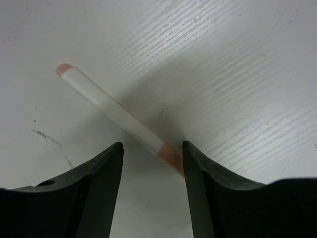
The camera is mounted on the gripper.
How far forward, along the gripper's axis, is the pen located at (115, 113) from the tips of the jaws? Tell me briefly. To be level with the pen located at (115, 113), the gripper must still advance 0.02 meters.
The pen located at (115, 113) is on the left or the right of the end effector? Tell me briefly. With respect to the fingers, the pen located at (115, 113) is located on the left.
